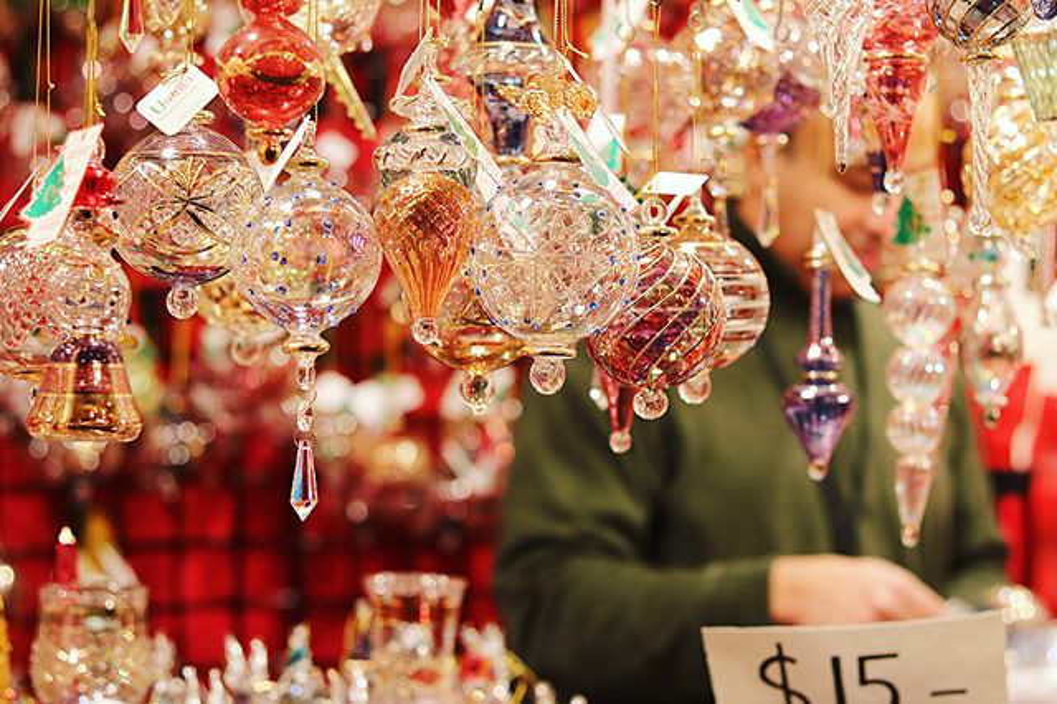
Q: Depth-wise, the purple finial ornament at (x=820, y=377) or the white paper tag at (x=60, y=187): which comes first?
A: The white paper tag, by the look of it.
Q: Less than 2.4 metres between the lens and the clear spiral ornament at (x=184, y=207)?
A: Yes.
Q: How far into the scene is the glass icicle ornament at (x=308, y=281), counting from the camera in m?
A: Roughly 1.17 metres.
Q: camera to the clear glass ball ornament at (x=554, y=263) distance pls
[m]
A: Around 1.15 metres.
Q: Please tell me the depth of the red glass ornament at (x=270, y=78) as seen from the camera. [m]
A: The camera is 1.21 metres from the red glass ornament at (x=270, y=78).
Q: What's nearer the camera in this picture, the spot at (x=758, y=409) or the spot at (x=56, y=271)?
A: Should be the spot at (x=56, y=271).
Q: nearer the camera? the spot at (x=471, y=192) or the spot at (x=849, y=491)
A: It looks like the spot at (x=471, y=192) is nearer.
